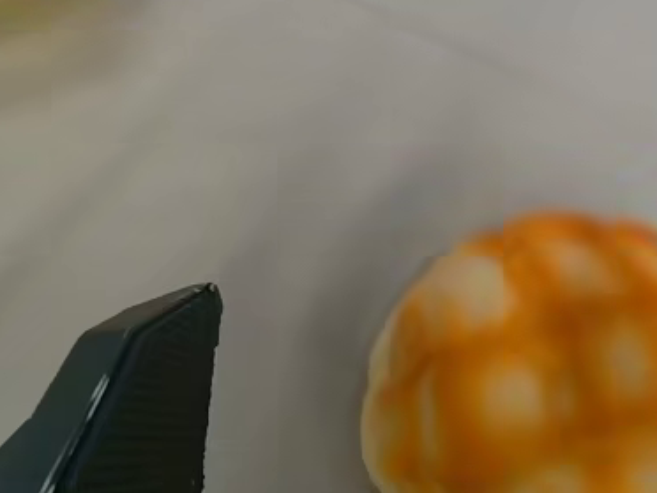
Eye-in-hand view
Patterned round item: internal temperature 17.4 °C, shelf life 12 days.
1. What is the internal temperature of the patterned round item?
Its internal temperature is 17.4 °C.
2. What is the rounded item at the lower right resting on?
It is resting on a pale grey surface.
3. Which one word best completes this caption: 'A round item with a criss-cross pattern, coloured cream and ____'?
Orange
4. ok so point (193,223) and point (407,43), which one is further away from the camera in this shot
Point (407,43)
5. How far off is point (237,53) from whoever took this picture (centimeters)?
20.1 cm
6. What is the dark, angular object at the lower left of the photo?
It appears to be a finger of the gripper.
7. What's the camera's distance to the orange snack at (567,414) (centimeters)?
10.6 cm
